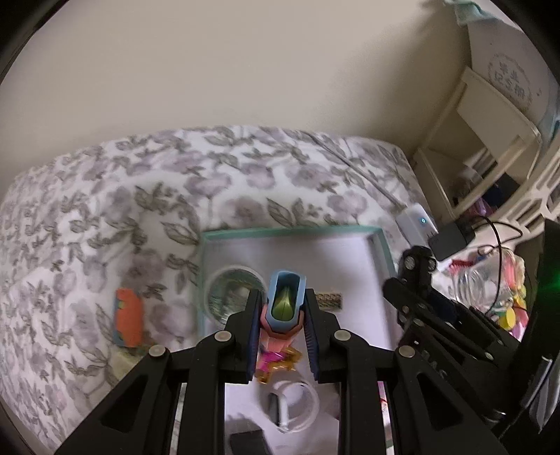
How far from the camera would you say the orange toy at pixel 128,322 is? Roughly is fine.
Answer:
approximately 0.19 m
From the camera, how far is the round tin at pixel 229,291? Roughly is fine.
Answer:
approximately 0.21 m
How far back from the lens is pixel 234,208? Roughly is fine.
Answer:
approximately 0.29 m
